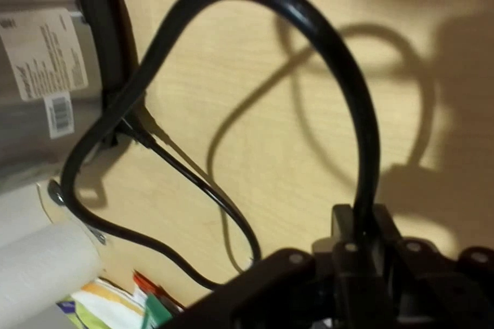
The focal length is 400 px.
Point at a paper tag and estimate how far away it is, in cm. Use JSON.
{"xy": [37, 31], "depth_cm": 29.2}
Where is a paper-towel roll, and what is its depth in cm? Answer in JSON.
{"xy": [3, 287], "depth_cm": 52.4}
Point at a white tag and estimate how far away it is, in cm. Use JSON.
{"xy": [58, 102], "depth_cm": 32.2}
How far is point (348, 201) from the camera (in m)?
0.300
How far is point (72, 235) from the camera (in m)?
0.602
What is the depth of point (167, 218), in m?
0.458
